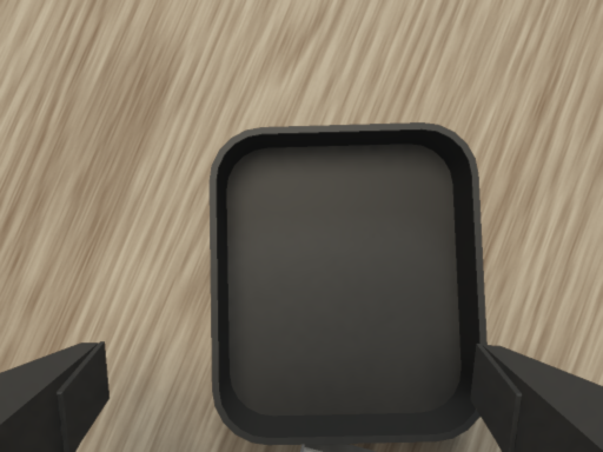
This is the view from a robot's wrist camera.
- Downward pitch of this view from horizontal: 86°
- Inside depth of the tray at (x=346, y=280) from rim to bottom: 1.7 cm
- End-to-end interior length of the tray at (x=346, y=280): 8.2 cm
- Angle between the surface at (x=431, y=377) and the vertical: 90°
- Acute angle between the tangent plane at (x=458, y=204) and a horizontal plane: 89°
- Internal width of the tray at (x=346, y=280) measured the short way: 7.1 cm
